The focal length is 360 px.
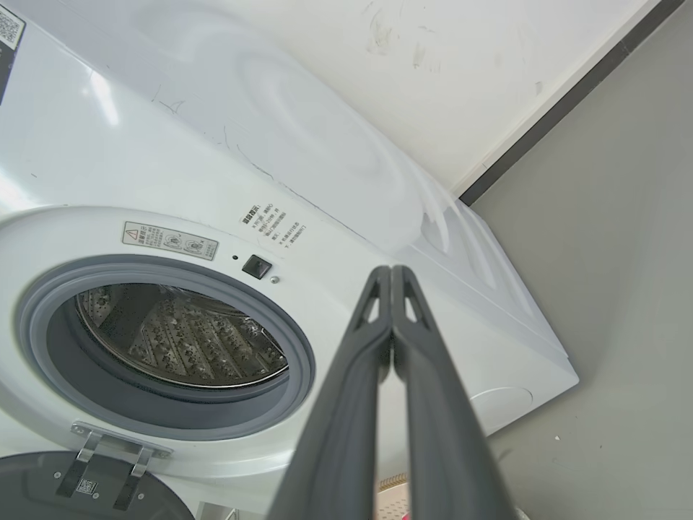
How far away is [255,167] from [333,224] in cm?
7.9

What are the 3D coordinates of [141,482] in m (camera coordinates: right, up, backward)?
(-0.301, -0.327, -0.550)

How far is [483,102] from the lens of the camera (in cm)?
81.2

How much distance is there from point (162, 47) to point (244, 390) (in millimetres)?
500

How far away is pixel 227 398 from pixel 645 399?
24.31 inches

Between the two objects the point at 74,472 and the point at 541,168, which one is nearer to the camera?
the point at 74,472

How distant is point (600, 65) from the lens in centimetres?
73.3

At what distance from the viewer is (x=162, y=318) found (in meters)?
0.762

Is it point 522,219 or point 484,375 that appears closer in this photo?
point 484,375

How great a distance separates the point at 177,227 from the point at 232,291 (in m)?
0.085

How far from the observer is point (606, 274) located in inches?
21.31

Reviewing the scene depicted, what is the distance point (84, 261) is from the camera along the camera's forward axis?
1.212 feet

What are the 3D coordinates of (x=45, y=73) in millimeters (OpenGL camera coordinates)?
(-204, 127, -255)

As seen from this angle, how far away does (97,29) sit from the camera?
0.280m

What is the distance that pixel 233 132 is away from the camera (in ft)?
1.014

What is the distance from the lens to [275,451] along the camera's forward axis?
0.590 metres

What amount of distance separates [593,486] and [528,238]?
46.7cm

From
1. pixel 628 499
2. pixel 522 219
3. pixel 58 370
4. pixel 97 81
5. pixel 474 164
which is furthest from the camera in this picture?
pixel 474 164

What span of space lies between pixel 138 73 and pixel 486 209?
0.822m

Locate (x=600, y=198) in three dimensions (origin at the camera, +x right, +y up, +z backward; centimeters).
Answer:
(48.0, 11.6, -61.8)

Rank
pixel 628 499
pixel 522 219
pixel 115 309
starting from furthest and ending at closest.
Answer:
pixel 522 219, pixel 115 309, pixel 628 499

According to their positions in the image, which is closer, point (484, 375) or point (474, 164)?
point (484, 375)

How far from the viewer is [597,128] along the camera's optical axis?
706mm
